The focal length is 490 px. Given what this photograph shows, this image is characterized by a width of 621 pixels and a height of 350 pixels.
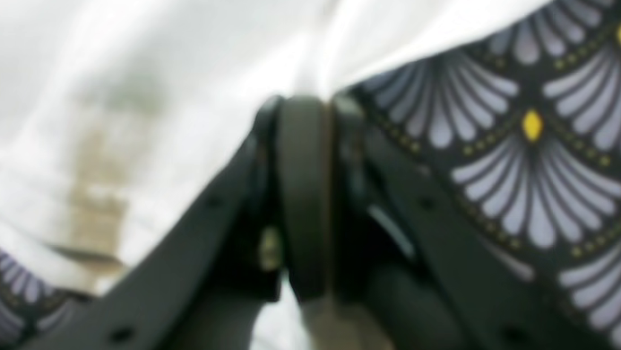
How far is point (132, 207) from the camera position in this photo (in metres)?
0.132

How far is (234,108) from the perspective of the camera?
127 mm

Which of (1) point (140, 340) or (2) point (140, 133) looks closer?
(1) point (140, 340)

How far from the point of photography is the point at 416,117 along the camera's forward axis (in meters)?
0.115

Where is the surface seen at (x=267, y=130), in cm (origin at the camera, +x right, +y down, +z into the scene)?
(-0.9, -0.9, 9.9)

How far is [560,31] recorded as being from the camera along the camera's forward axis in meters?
0.109

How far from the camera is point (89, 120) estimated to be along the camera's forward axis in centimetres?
13.4

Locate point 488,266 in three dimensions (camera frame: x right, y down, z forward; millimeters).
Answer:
(26, 13, 70)

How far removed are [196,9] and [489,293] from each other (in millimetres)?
99

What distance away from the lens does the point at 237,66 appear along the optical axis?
0.419ft

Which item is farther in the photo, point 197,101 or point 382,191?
point 197,101

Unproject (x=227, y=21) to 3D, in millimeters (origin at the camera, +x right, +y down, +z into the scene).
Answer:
(-21, -39, 126)

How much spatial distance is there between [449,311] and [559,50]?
0.075 meters

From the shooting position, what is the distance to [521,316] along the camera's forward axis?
0.201 feet

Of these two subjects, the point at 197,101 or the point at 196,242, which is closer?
the point at 196,242

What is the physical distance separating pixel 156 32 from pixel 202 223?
0.070 m

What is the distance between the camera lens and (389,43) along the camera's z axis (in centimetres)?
11.4

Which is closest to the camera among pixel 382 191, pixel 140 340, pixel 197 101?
pixel 140 340

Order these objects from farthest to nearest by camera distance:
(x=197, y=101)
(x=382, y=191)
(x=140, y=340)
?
1. (x=197, y=101)
2. (x=382, y=191)
3. (x=140, y=340)

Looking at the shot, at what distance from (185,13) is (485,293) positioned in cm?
10.0

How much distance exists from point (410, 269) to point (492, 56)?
6.1 cm

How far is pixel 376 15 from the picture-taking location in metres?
0.115

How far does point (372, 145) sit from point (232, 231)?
33 mm
